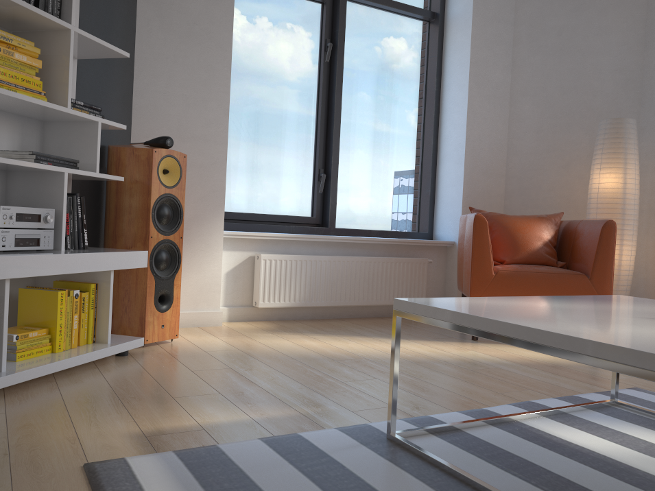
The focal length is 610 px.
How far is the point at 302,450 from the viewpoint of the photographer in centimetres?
174

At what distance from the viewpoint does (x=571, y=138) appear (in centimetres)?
485

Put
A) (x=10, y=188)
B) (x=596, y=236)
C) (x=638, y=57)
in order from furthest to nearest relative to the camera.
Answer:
(x=638, y=57)
(x=596, y=236)
(x=10, y=188)

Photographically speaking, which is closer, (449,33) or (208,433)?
(208,433)

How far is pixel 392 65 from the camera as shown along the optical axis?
496cm

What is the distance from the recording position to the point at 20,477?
4.95 feet

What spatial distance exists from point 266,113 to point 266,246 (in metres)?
1.02

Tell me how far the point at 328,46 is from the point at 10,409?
135 inches

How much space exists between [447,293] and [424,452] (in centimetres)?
328

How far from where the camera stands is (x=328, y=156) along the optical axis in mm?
4645

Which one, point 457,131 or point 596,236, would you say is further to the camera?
point 457,131

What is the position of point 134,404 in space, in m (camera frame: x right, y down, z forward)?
(-0.67, 0.56, 2.14)

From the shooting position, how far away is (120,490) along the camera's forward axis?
143cm

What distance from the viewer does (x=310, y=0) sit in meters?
4.58

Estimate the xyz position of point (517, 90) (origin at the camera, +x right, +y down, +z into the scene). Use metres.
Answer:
(1.56, -1.27, 4.96)

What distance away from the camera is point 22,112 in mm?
2632

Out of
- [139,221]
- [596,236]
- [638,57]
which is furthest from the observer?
[638,57]

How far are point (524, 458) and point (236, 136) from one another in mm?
3186

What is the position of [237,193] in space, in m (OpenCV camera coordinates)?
(-0.64, -0.38, 4.37)

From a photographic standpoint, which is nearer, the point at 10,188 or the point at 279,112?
the point at 10,188

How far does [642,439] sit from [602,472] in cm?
39

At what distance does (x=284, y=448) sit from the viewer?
1.75 meters

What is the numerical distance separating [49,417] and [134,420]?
27 cm
